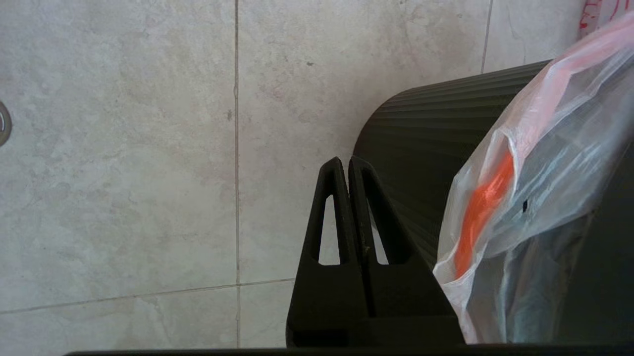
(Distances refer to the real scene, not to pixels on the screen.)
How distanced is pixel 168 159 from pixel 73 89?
10.0 cm

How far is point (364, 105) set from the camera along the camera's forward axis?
374 millimetres

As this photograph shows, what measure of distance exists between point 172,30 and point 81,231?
0.22 metres

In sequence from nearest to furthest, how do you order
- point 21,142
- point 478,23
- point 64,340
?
point 21,142 → point 64,340 → point 478,23

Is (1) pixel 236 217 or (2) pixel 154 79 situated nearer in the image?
(2) pixel 154 79

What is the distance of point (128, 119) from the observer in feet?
1.01

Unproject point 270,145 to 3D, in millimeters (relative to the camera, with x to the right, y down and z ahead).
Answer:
(-50, -40, 352)

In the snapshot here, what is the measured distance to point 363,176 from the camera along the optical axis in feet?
0.36

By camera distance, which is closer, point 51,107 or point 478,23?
point 51,107

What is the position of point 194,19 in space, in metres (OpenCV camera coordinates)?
(-0.117, -0.157, 0.307)

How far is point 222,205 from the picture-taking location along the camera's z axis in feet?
1.15

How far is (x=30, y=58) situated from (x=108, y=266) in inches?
8.00

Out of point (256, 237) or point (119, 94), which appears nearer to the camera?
point (119, 94)

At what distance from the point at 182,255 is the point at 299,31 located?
10.68 inches

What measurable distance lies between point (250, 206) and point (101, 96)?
0.580 feet

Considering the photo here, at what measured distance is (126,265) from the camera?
335 mm

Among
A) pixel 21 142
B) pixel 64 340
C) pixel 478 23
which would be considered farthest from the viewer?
pixel 478 23

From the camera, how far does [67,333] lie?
0.33m

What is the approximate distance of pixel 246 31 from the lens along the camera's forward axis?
32.3 centimetres

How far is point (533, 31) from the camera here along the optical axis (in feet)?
1.37

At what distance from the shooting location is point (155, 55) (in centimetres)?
30.3

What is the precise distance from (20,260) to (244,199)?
0.21m

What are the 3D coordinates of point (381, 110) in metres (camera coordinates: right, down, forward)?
(0.071, -0.080, 0.356)
